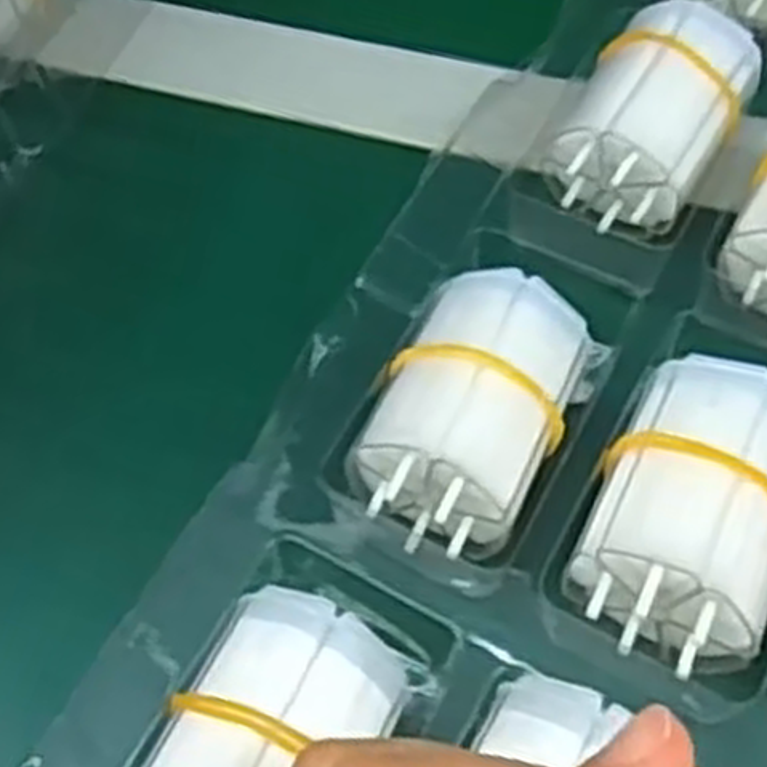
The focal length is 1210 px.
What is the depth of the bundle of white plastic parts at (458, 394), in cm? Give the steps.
Edge pixels: (553, 287), (406, 550)
True size ≈ 6.8 cm
Size in the image = √((553 − 406)² + (550 − 287)²) = 301 px
Depth = focal length × true size / size in the image = 1210 × 6.8 / 301 = 27.3 cm
